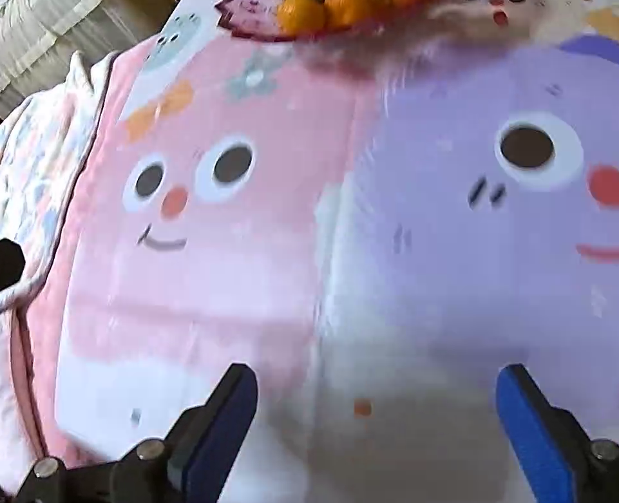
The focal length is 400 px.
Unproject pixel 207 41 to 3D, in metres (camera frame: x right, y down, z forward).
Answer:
(-0.142, -0.271, 0.451)

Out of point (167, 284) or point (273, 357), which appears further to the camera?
point (167, 284)

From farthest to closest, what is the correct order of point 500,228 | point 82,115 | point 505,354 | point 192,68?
1. point 82,115
2. point 192,68
3. point 500,228
4. point 505,354

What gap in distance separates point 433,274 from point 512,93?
0.529 ft

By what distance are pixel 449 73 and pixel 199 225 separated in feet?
0.829

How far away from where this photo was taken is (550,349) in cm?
20.1

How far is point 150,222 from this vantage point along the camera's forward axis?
375 mm

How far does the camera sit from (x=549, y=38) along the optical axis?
264 mm

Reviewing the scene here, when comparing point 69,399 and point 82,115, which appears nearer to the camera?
point 69,399

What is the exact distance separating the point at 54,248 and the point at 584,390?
85.1cm

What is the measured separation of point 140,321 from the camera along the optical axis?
0.343 m

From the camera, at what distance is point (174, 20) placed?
0.522 m

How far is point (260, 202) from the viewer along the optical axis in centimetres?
32.3

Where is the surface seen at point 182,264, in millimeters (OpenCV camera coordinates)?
(-114, 11, 339)

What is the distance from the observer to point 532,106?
253mm

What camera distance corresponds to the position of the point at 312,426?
0.816ft

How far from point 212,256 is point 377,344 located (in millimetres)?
158

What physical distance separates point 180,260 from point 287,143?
0.139 meters

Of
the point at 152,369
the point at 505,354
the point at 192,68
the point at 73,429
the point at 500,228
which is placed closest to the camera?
the point at 505,354

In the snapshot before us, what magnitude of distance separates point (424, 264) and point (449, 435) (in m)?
0.112

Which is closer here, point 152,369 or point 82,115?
point 152,369

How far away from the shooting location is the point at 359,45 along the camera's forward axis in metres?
0.341

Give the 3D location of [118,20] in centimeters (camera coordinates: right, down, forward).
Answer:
(-82.7, -93.3, 127.8)
